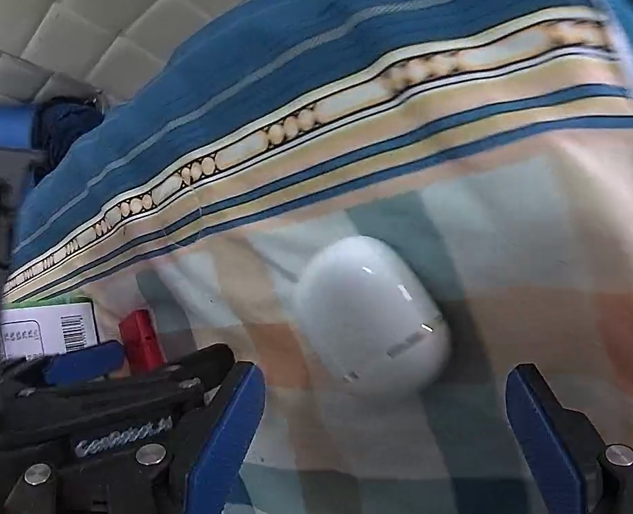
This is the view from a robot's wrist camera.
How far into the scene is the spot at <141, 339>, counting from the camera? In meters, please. 0.208 m
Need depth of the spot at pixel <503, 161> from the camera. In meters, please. 0.091 m
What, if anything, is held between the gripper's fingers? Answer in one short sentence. The gripper isn't holding anything; its fingers are open.
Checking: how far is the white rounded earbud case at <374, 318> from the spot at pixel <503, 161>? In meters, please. 0.054 m
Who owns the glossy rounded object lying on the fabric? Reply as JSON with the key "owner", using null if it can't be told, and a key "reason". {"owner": null, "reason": "The photo doesn't show who owns it."}
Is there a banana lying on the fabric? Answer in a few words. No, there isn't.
